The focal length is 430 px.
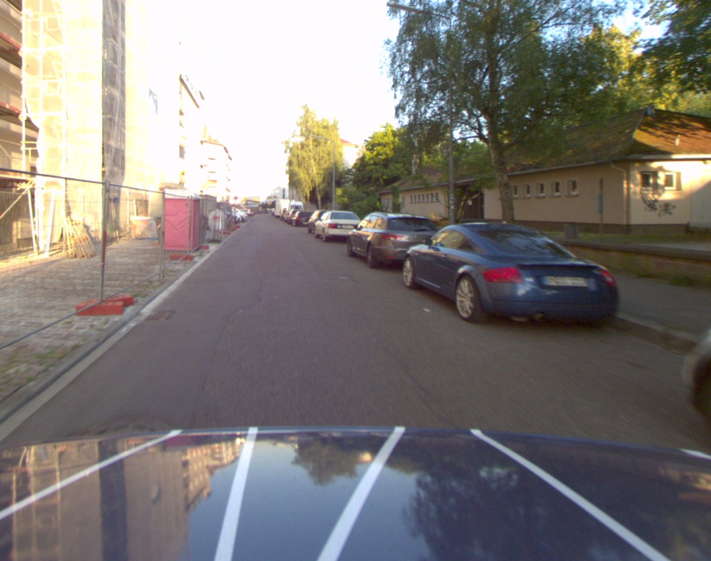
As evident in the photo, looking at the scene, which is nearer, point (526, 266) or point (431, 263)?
point (526, 266)

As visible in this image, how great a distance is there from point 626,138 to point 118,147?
23.7 meters

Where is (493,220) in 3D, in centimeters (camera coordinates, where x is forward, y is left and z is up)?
(3092, -852, 410)

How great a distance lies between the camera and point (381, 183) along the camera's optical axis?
58.0 metres

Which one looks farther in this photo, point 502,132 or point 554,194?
point 554,194

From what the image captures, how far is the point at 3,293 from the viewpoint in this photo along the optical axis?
7.17 m

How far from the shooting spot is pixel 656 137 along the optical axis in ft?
70.7

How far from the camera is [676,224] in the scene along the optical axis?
68.6 feet

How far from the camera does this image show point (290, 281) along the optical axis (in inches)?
396

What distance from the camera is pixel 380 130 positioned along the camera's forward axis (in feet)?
209

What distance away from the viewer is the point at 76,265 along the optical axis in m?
11.0

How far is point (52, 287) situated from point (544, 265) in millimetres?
8801

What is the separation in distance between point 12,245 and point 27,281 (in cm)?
668

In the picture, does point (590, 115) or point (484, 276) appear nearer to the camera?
point (484, 276)

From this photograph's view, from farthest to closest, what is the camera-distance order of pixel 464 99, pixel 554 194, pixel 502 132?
pixel 554 194 → pixel 502 132 → pixel 464 99

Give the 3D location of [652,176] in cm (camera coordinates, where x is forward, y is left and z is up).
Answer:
(2055, -1163, 446)

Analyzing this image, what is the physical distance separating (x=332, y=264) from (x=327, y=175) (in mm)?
49560

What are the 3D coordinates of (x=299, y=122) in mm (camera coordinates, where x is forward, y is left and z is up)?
(60238, 8199, 22675)

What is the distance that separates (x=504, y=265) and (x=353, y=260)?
26.4 ft

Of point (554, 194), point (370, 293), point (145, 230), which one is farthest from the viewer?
point (554, 194)

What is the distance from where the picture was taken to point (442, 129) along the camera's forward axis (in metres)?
18.6

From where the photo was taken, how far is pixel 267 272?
36.9 feet

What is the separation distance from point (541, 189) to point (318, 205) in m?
51.7
